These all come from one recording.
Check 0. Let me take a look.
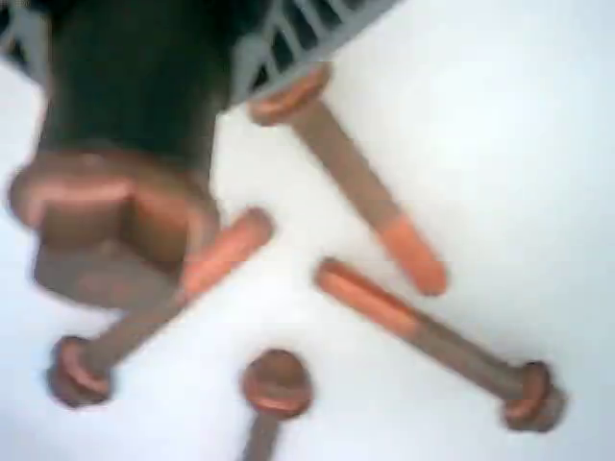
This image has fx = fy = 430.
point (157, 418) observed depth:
7 inches.
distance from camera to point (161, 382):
7 inches.
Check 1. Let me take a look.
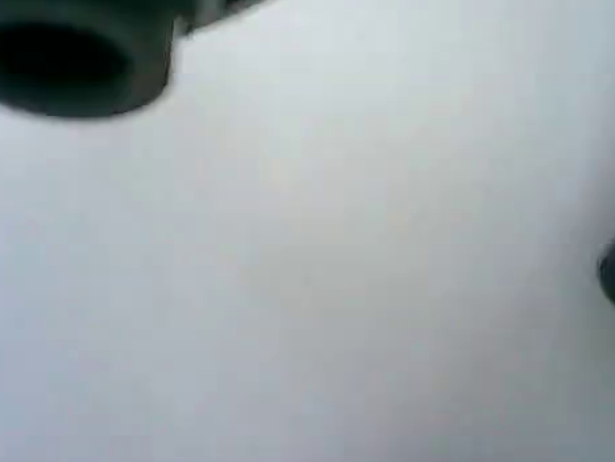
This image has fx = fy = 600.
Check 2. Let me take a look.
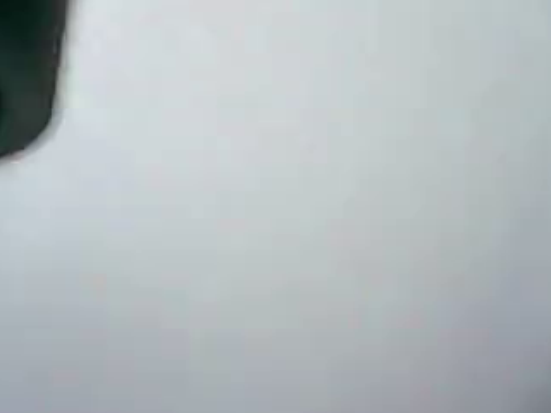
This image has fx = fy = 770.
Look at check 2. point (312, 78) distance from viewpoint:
7 inches.
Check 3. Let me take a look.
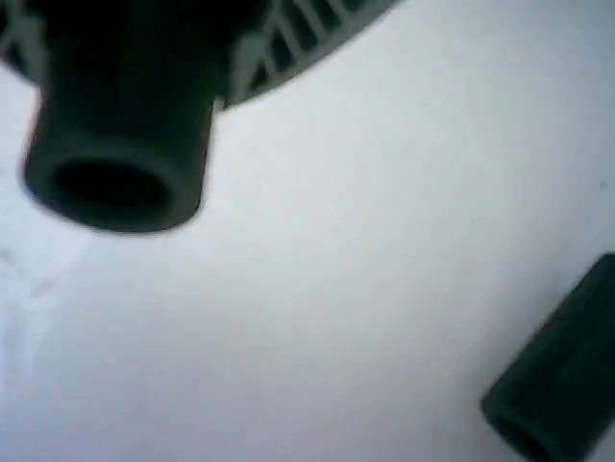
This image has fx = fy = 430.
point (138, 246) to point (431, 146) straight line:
5 inches.
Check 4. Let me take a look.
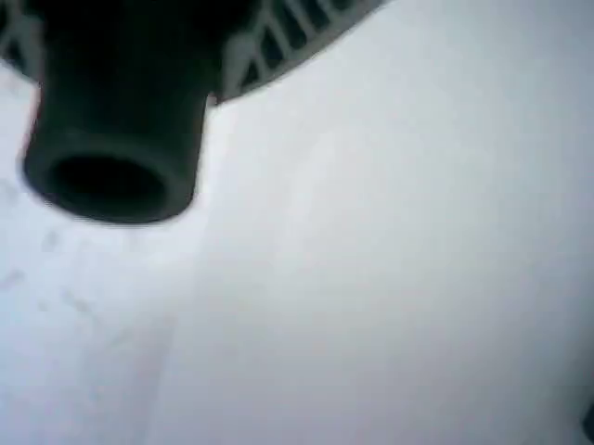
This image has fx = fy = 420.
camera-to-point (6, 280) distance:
7 inches.
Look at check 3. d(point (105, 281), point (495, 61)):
8 inches.
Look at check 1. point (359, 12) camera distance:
6 inches.
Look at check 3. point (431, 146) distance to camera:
7 inches.
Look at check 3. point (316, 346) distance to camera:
8 inches.
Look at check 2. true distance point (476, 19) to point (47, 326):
5 inches.
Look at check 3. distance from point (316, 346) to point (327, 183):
3 inches.
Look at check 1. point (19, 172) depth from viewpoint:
7 inches.
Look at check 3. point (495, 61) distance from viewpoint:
7 inches.
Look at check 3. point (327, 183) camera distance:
7 inches.
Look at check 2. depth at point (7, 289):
8 inches.
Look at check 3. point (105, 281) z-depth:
7 inches.
